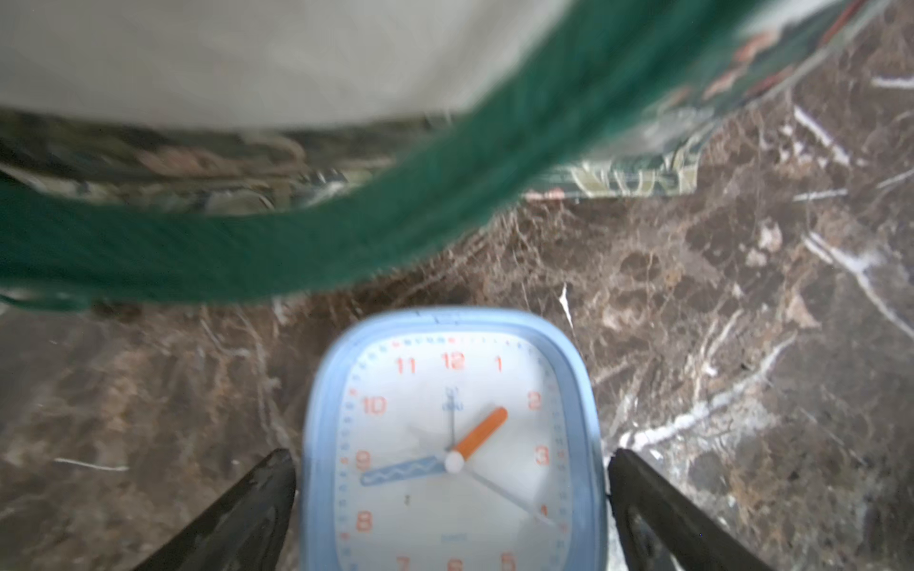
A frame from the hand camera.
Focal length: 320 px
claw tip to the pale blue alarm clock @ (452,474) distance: 0.2 cm
